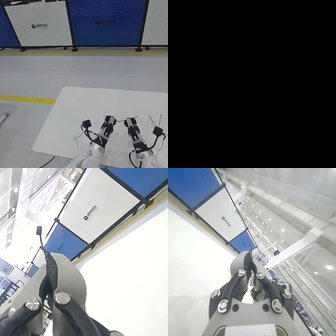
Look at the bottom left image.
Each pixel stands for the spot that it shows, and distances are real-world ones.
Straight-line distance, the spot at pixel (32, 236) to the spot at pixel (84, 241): 4.70m.
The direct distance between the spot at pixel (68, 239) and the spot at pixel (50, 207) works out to 5.02m.
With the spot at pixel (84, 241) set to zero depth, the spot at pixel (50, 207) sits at 4.48m.
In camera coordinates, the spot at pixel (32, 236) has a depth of 7.07m.
